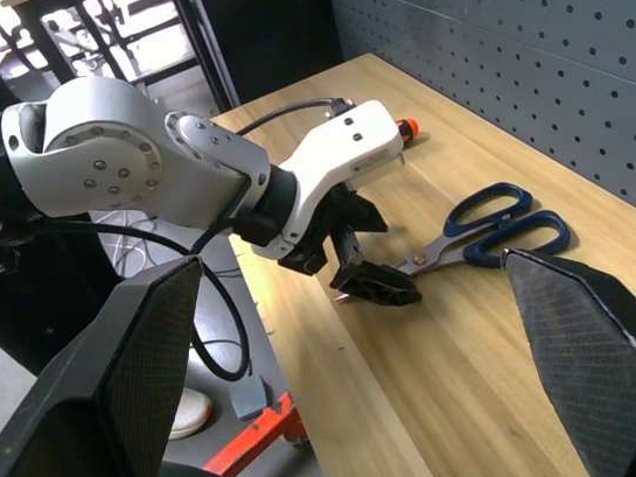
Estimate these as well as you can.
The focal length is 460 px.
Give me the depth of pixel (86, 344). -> 6.9 cm
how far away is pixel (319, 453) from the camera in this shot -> 27.7 cm
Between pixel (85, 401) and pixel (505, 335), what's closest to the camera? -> pixel (85, 401)
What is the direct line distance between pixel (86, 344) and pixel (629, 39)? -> 34.8 cm
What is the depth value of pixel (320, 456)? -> 27.6 cm
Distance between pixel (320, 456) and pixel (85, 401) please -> 24.3 cm
